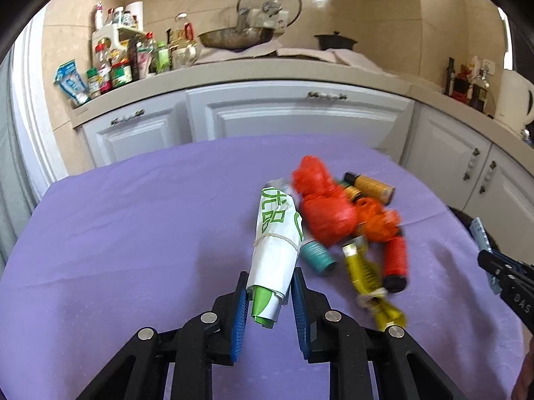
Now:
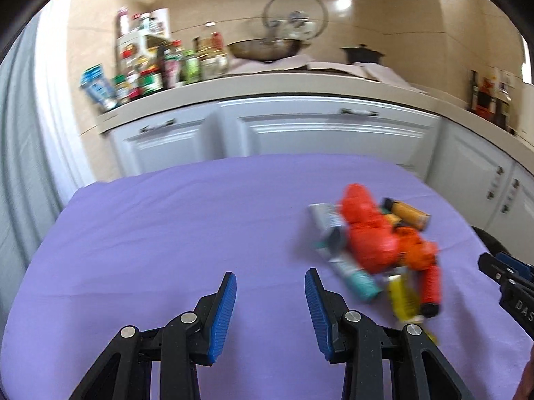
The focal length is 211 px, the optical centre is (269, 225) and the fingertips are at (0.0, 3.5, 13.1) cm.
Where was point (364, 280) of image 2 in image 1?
[317, 252]
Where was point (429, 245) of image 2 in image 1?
[391, 214]
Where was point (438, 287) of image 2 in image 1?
[404, 259]
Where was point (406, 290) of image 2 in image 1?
[364, 261]
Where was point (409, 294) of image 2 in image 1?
[369, 265]
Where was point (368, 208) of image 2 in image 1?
[322, 178]
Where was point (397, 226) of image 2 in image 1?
[357, 198]
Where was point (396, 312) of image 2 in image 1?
[355, 285]
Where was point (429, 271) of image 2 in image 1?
[393, 242]
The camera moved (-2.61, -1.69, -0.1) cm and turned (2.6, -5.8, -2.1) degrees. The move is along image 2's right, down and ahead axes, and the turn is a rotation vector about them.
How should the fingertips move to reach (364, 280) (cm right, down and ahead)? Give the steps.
In image 1: (317, 252)
Lens distortion: too large to triangulate
Estimated depth: about 16.5 cm
Right of the camera: about 8.1 cm
Down from the camera: about 4.8 cm
Offset = (right, down, depth) - fingertips = (8.1, 4.8, 16.5) - (0.0, 3.5, 13.1) = (8.1, 1.3, 3.4) cm
Between the fingers? no
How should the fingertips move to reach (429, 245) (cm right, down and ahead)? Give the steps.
In image 1: (391, 214)
Lens distortion: too large to triangulate
Estimated depth: about 15.9 cm
Right of the camera: about 15.4 cm
Down from the camera: about 2.0 cm
Offset = (right, down, depth) - fingertips = (15.4, 2.0, 15.9) - (0.0, 3.5, 13.1) = (15.4, -1.5, 2.8) cm
Between the fingers? no
